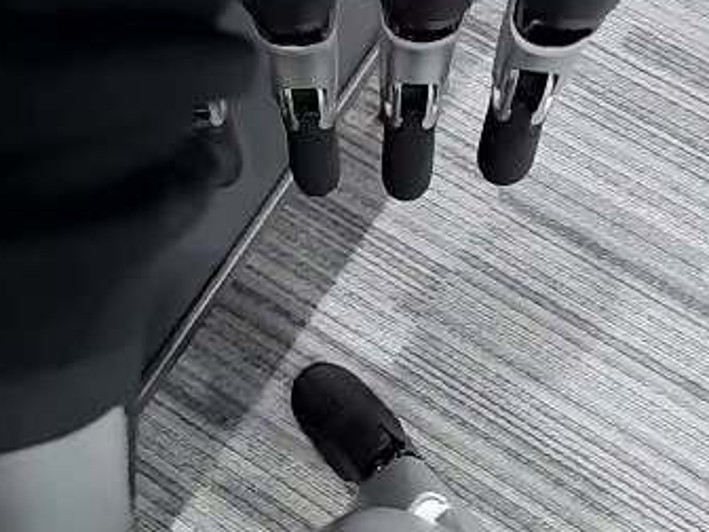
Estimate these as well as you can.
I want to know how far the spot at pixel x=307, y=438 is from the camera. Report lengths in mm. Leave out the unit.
557

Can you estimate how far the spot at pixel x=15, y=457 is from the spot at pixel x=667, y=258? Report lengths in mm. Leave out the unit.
601

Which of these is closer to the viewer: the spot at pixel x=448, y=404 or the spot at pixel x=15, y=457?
spot at pixel x=15, y=457

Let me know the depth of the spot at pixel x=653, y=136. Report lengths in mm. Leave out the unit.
623

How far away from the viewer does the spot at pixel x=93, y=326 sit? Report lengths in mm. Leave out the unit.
65

